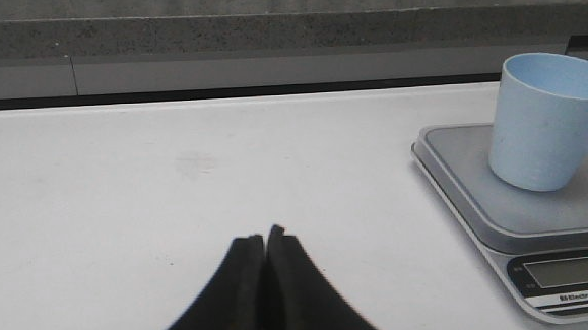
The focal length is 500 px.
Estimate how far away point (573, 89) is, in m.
0.365
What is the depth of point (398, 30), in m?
0.555
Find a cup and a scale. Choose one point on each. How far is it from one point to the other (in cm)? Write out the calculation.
Cup: at (539, 140), depth ~ 34.1 cm
Scale: at (530, 235), depth ~ 33.3 cm
Gap across the image ~ 6.4 cm
Depth gap = 34.1 - 33.3 = 0.8 cm
Distance = sqrt(gap across the image**2 + depth gap**2) = sqrt(6.4**2 + 0.8**2) = 6.4 cm
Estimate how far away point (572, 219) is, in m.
0.346
